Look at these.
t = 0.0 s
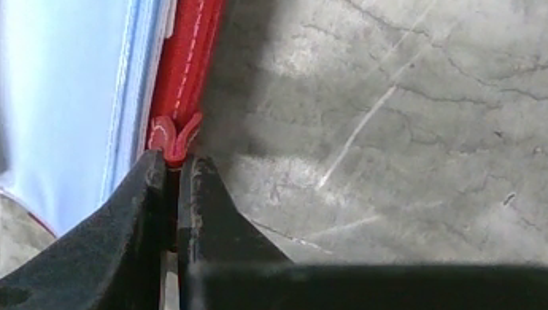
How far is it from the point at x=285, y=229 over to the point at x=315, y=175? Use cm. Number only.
1.8

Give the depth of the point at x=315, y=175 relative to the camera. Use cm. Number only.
16.8

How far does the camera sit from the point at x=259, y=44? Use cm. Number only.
16.5

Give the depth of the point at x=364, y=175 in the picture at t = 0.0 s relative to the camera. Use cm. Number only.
16.3

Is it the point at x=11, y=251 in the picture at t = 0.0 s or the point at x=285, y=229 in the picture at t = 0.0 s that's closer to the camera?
point at x=285, y=229 in the picture at t = 0.0 s

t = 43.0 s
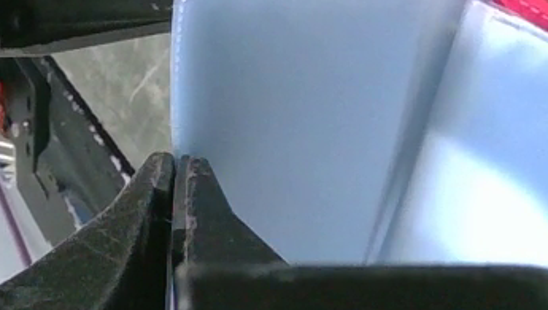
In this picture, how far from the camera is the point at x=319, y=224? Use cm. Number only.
16.7

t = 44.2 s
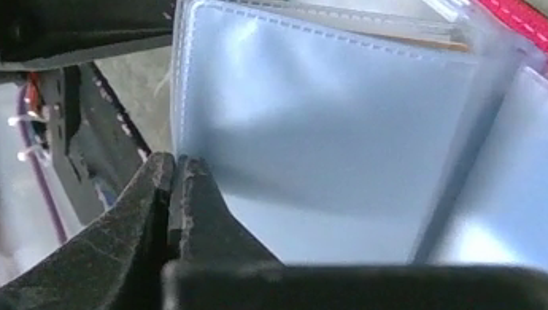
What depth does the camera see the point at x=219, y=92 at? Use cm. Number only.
13.4

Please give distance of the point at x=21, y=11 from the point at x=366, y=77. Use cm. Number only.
10.7

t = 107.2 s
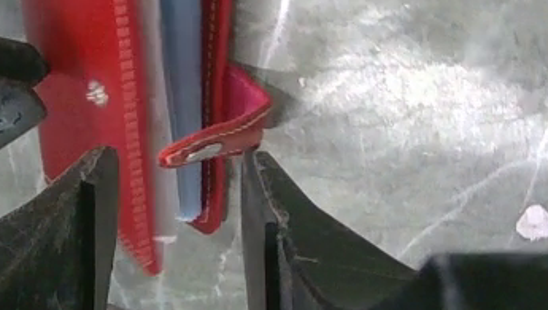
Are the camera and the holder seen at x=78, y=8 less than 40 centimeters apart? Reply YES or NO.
YES

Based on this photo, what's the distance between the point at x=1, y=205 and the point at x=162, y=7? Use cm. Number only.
17.3

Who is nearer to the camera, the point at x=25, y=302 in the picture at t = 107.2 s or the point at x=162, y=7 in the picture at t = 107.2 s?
point at x=25, y=302 in the picture at t = 107.2 s

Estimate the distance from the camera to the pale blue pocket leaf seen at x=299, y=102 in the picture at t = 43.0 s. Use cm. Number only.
14.6

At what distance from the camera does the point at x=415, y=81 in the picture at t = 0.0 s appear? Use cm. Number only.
15.1

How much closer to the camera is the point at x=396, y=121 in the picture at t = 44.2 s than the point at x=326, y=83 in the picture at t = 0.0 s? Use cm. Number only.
2.9

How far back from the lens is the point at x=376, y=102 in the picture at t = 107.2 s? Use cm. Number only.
18.4

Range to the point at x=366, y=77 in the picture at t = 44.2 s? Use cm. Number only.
12.7

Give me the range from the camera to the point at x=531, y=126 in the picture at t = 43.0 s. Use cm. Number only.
14.4

